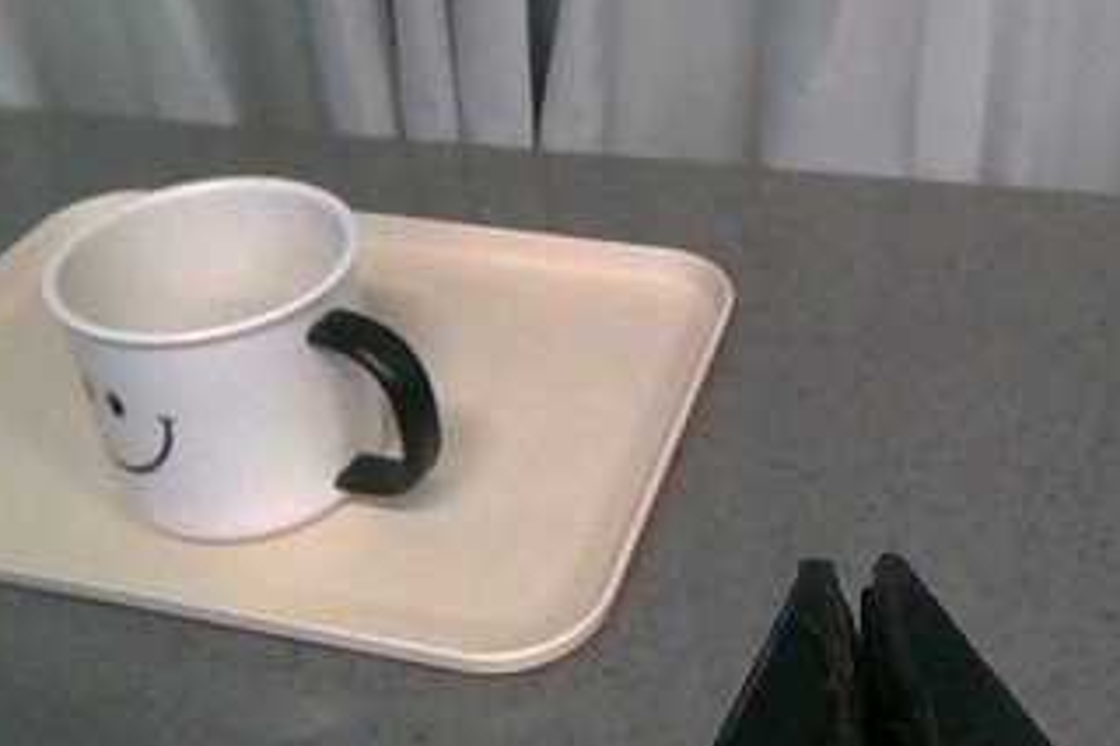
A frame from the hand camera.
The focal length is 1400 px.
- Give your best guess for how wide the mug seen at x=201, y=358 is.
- 8.4 cm.
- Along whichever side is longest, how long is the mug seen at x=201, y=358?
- 12.1 cm.
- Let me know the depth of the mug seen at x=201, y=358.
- 40.0 cm.
